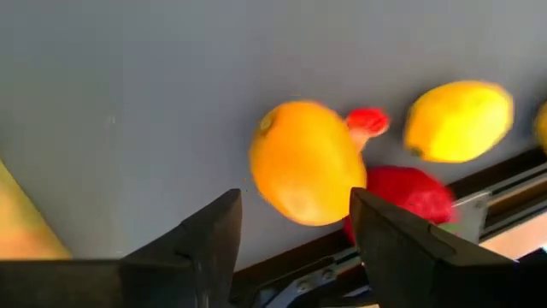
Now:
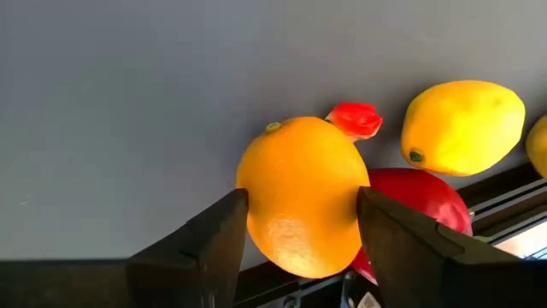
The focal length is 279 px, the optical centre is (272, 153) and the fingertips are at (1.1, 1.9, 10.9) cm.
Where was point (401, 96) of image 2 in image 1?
[403, 100]
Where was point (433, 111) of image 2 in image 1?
[428, 113]
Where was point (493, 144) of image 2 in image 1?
[479, 136]
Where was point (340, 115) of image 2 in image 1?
[353, 118]
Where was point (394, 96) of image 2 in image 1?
[398, 99]
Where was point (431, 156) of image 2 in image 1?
[428, 150]
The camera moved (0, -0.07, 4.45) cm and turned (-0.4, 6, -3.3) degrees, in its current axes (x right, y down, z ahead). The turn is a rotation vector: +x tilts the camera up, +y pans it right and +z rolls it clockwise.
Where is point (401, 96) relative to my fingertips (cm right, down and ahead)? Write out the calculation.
In image 1: (403, 100)
Lens distortion: small
With the camera's turn undone = (403, 100) rotated by (0.4, -6, 3.3) degrees = (372, 107)
Disparity in x = 372 - 401 = -29 px
Pixels from centre = 372 - 272 = 100 px
Depth = (focal length · move right - pixels from centre · move ahead) / disparity = (279 · 0 - 100 · 4.45) / (-29) = (0 - 445) / (-29) = -445 / (-29) = 15.3 cm
Right of the camera = (x - centre x) · depth / focal length = (401 - 272) · 15.3 / 279 = 7.1 cm
Down from the camera = (y - centre y) · depth / focal length = (96 - 153) · 15.3 / 279 = -3.1 cm
Offset = (right, down, depth) - fingertips = (7.1, -3.1, 15.3) - (1.1, 1.9, 10.9) = (6.0, -5.0, 4.4) cm
Between the fingers? no
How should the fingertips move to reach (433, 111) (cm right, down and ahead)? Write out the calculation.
In image 1: (428, 113)
Lens distortion: small
With the camera's turn undone = (428, 113) rotated by (0.4, -6, 3.3) degrees = (394, 121)
Disparity in x = 394 - 433 = -39 px
Pixels from centre = 394 - 272 = 122 px
Depth = (focal length · move right - pixels from centre · move ahead) / disparity = (279 · 0 - 122 · 4.45) / (-39) = (0 - 542.9) / (-39) = -542.9 / (-39) = 13.9 cm
Right of the camera = (x - centre x) · depth / focal length = (433 - 272) · 13.9 / 279 = 8.0 cm
Down from the camera = (y - centre y) · depth / focal length = (111 - 153) · 13.9 / 279 = -2.1 cm
Offset = (right, down, depth) - fingertips = (8.0, -2.1, 13.9) - (1.1, 1.9, 10.9) = (6.9, -4.0, 3.0) cm
Between the fingers? no
